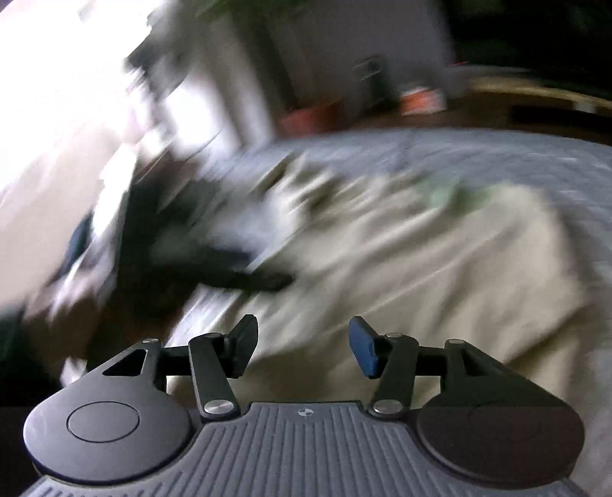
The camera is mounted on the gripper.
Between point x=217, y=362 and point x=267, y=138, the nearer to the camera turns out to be point x=217, y=362.
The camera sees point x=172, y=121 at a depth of 110.0 cm.
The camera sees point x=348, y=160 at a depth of 46.8 cm.
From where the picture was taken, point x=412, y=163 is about 40.8 cm away.
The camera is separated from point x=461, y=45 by 61.7 cm.
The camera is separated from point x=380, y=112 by 95.3 cm.
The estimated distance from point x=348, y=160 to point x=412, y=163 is 11.4 cm.
